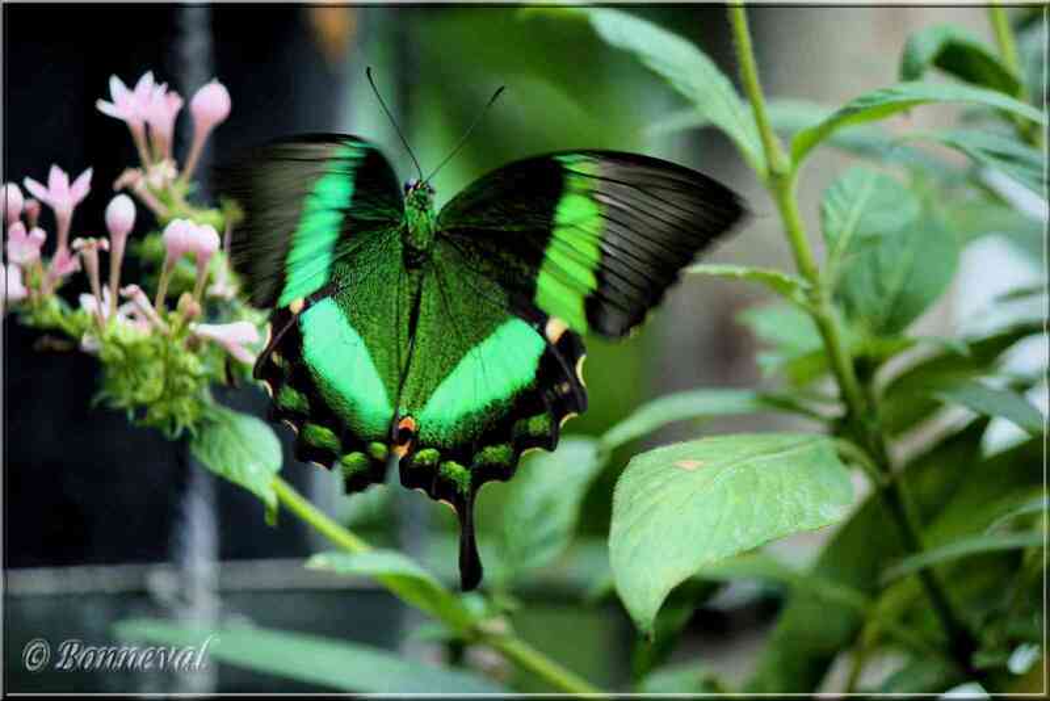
what is distance between the pink flower at pixel (118, 239) and the large green leaf at pixel (310, 658)
Reply in plain English. -> About 17.5 centimeters apart.
what is distance between the surface at (542, 368) and the surface at (714, 479)
Reply in plain English. -> About 4.3 centimeters apart.
what is distance between the surface at (508, 281) and the surface at (210, 436)
Reply in plain English. -> About 7.4 centimeters apart.
The pink flower at pixel (118, 239) is how far from the camera? Reply in plain English. -> Somewhere near 27.6 centimeters.
Is the surface at (542, 368) more in the foreground than the large green leaf at pixel (310, 658)? (yes/no) -> yes
The surface at (210, 436) vs the surface at (508, 281): is the first one nearer the camera? (yes/no) -> no
Range to the surface at (714, 479)? Reply in plain English. -> Its depth is about 29.3 centimeters.
